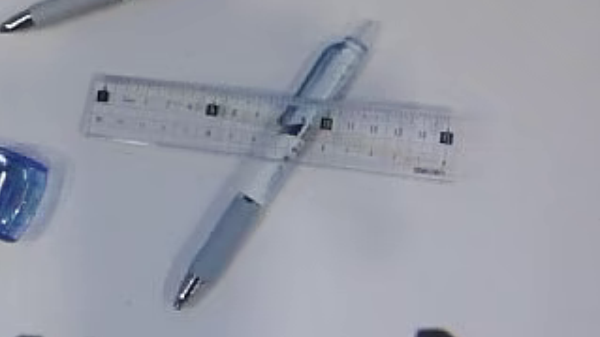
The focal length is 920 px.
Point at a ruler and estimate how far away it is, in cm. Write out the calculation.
Pixel: (373, 136)
Edge pixels: (87, 104), (457, 145)
Apparent size = √((457 − 87)² + (145 − 104)²) = 372 px
True size ≈ 16.1 cm
Distance from the camera = focal length × true size ÷ apparent size = 920 × 16.1 ÷ 372 = 39.8 cm
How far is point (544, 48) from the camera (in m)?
0.401
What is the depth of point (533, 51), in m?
0.401
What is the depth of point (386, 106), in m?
0.400
